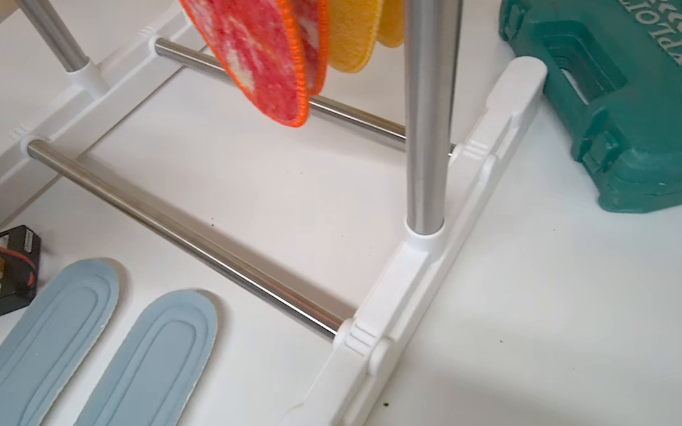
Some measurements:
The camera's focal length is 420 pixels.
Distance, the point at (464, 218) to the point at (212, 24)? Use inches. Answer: About 7.7 in apart.
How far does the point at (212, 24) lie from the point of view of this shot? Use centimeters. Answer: Somewhere near 23.5 cm.
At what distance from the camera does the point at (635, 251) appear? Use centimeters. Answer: Roughly 29.4 cm.
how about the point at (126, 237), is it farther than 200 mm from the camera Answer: yes
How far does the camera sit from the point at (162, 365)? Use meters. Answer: Roughly 0.287 m.
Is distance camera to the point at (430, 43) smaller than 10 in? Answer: yes
